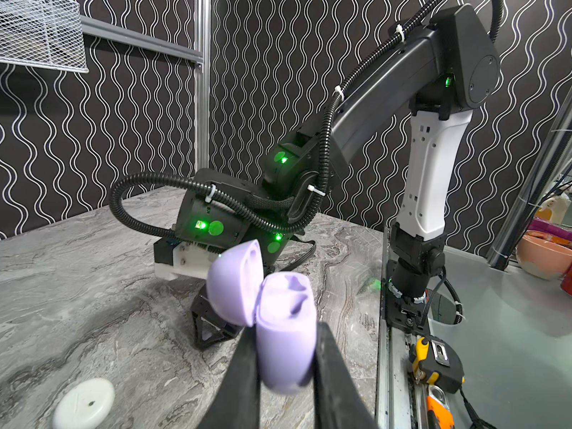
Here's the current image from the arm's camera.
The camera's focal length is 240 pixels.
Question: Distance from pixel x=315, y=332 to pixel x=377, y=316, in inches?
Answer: 16.4 inches

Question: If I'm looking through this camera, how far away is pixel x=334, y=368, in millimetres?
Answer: 72 millimetres

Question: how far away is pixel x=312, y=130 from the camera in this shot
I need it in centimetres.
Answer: 26.0 centimetres

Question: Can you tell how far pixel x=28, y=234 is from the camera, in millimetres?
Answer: 500 millimetres

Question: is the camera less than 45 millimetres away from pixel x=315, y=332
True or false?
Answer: false

